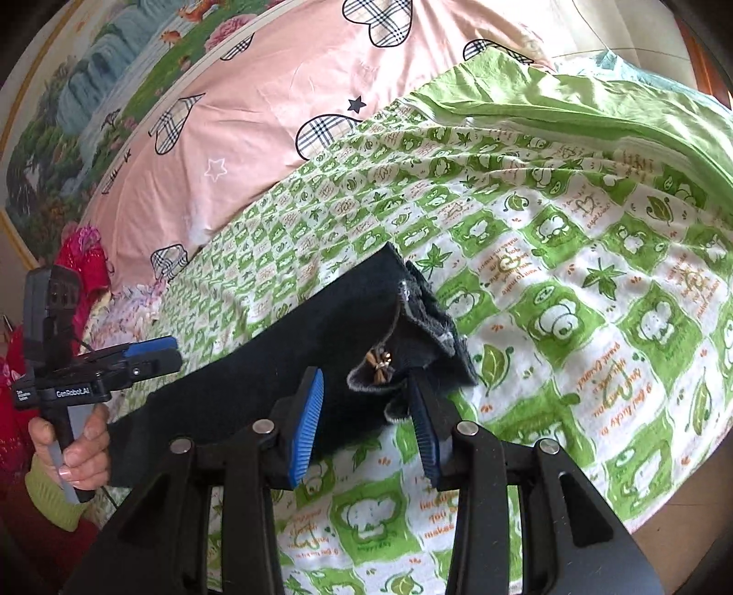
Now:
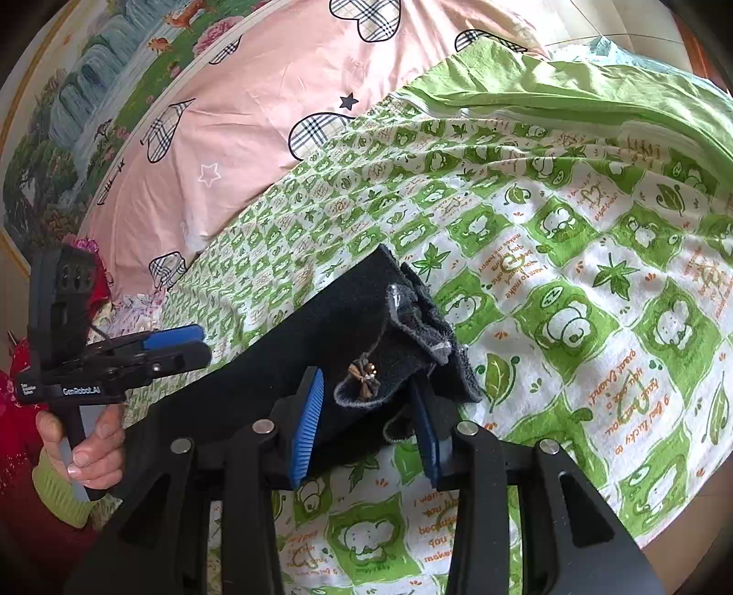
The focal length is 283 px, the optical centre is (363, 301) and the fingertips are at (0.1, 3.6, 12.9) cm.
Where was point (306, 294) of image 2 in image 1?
[311, 289]
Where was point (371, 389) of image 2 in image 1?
[385, 375]
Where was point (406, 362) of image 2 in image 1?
[416, 352]
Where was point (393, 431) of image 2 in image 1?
[394, 411]
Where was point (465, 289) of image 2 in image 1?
[464, 286]
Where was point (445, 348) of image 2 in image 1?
[449, 339]
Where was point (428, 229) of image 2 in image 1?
[431, 231]
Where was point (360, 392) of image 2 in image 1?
[374, 378]
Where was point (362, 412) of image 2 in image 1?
[369, 399]
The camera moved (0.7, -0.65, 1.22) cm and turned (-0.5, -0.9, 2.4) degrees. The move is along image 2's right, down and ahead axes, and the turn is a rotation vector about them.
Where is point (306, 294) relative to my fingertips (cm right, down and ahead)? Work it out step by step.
Match in image 1: (311, 289)
Lens distortion: small
Without the rotation = (311, 289) rotated by (0.5, 0.9, -2.4) degrees = (315, 289)
Shift in x = 315 - 306 = 9 px, too small to triangulate
Depth by eye: about 26.8 cm
Right of the camera = (x - centre x) * depth / focal length = (306 - 363) * 26.8 / 283 = -5.4 cm
Down from the camera = (y - centre y) * depth / focal length = (294 - 301) * 26.8 / 283 = -0.7 cm
From the fingertips = (right, down, depth) - fingertips = (-5.4, -0.7, 26.8) - (0.1, 3.6, 12.9) = (-5.5, -4.3, 13.9) cm
If I closed now, would that point be between the fingertips? no
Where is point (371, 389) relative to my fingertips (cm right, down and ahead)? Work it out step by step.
Match in image 1: (385, 375)
Lens distortion: too large to triangulate
Depth by eye: about 11.0 cm
Right of the camera: about 0.3 cm
Down from the camera: about 3.6 cm
From the fingertips = (right, down, depth) - fingertips = (0.3, 3.6, 11.0) - (0.1, 3.6, 12.9) = (0.2, 0.0, -1.9) cm
If I closed now, would that point be between the fingertips? yes
